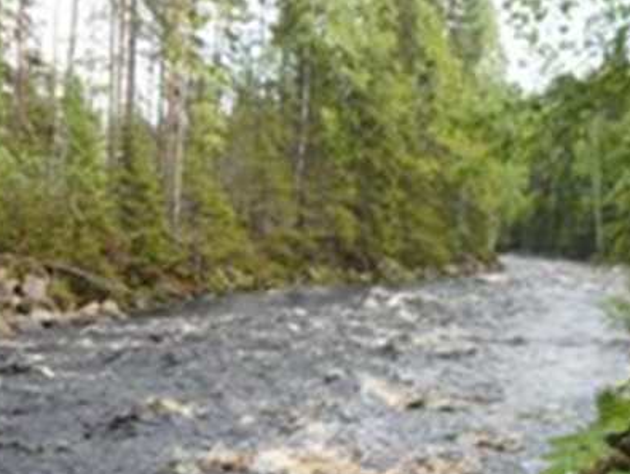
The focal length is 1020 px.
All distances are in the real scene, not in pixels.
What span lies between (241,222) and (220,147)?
232cm

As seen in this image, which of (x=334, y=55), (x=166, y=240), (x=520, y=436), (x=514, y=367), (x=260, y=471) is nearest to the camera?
(x=260, y=471)

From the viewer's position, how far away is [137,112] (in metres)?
30.7

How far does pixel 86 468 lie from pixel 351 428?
8.23 feet

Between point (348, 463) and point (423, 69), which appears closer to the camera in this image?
point (348, 463)

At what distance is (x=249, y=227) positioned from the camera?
3021cm

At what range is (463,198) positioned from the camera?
38959 millimetres

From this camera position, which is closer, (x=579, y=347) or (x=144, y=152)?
(x=579, y=347)

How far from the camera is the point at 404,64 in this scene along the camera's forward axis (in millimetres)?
36515

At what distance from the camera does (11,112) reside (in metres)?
24.3

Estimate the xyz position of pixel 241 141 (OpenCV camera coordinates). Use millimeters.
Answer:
(-2442, -3172, 33969)

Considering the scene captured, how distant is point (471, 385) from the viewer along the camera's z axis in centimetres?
1130

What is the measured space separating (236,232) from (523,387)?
17057 mm

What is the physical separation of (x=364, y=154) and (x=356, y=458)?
25839mm

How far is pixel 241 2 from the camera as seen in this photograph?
31.5 m

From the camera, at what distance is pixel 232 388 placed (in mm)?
10512

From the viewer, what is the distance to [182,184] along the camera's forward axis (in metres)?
27.2

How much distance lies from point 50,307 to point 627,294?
9148 mm

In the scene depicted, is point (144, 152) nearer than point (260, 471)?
No

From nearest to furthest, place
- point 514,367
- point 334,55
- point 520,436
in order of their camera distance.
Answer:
point 520,436
point 514,367
point 334,55

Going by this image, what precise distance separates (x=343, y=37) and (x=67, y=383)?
23.1m

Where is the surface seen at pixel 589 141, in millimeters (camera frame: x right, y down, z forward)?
(2086, -727, 7877)

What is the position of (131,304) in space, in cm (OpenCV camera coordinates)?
(-345, 126, 1916)
